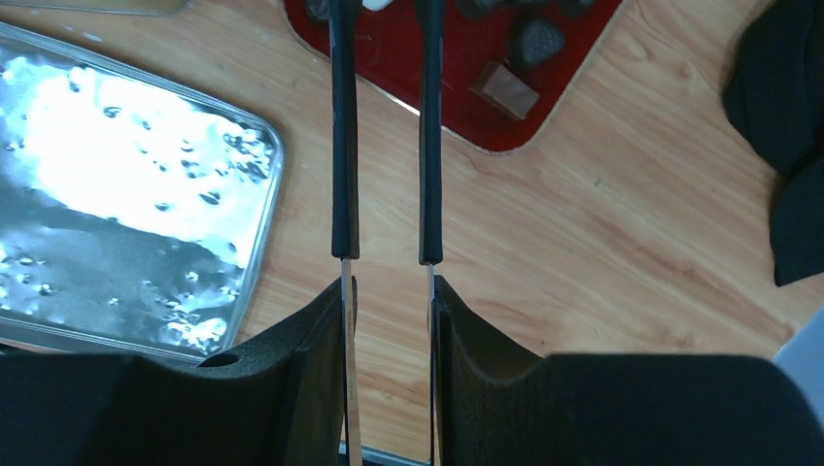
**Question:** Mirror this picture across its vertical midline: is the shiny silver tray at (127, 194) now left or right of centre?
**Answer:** Right.

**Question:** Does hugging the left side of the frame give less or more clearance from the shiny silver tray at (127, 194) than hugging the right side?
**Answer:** Less.

